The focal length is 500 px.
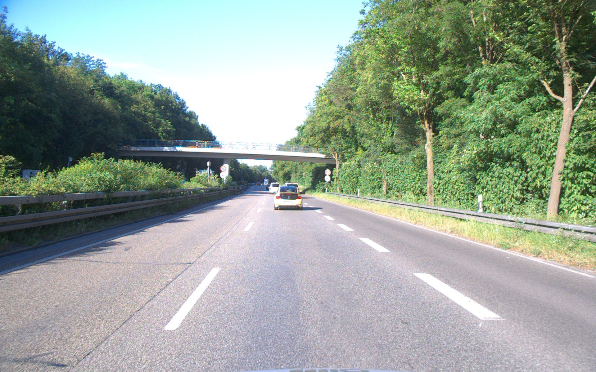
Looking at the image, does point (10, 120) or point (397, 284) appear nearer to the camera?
point (397, 284)

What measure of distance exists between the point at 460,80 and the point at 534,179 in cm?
843

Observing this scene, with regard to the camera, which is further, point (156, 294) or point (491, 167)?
point (491, 167)

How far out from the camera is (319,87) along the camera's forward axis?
71.9 meters

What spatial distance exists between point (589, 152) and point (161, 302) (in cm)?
1438

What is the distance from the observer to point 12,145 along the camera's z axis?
46617 mm

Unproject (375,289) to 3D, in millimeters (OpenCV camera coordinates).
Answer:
(1113, 1556, 7678)

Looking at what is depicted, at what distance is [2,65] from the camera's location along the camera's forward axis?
4038cm

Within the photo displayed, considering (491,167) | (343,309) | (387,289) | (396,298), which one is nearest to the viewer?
(343,309)

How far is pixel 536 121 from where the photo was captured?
17.4 m

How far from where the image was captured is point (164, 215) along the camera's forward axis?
2475cm

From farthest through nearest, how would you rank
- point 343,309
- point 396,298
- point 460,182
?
point 460,182 > point 396,298 > point 343,309

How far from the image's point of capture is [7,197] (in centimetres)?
1252

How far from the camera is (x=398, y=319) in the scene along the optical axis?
6.01m

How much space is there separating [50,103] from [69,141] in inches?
274

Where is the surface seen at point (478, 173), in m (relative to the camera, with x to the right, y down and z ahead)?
(7.94, -0.42, 22.64)

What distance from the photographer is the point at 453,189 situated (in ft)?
83.9

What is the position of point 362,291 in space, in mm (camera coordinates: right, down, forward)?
(906, 1562, 7581)

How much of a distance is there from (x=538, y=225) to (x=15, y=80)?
1601 inches

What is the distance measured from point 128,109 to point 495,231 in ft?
209

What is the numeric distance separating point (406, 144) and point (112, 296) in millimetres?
32209

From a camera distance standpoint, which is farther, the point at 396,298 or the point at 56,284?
the point at 56,284

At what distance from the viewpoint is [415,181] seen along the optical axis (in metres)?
31.9
